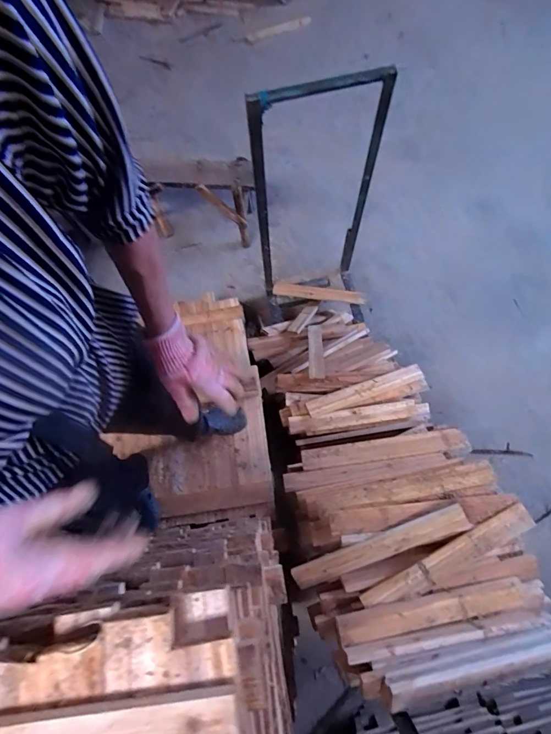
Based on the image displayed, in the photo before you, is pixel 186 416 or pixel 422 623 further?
pixel 422 623

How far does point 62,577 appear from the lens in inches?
12.60

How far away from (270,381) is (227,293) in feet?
2.806

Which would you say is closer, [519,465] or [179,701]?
[179,701]

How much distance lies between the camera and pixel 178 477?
48.21 inches

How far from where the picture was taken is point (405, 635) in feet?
3.075

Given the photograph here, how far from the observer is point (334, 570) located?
3.389 feet

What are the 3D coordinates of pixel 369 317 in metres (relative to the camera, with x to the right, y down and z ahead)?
(0.554, -0.291, 2.288)

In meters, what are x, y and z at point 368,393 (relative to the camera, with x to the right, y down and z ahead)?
(0.356, 0.102, 1.479)

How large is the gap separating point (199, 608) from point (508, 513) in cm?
91.6

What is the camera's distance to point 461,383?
6.828 ft

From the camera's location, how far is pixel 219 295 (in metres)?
2.320

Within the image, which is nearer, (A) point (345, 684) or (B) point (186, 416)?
(B) point (186, 416)

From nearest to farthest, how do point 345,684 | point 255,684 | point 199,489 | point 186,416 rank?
point 255,684 < point 186,416 < point 199,489 < point 345,684

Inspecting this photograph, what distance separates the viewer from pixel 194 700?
1.138 feet

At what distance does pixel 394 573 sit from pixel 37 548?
3.127 ft

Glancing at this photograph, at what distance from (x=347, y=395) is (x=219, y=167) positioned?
141.4 centimetres

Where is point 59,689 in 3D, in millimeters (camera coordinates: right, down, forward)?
(-204, 305, 365)

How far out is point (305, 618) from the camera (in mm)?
1804

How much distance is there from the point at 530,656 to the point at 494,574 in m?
0.180

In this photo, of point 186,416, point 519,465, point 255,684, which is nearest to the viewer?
point 255,684

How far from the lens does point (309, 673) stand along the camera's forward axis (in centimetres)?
174.6

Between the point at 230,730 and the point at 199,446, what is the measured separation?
3.089 ft
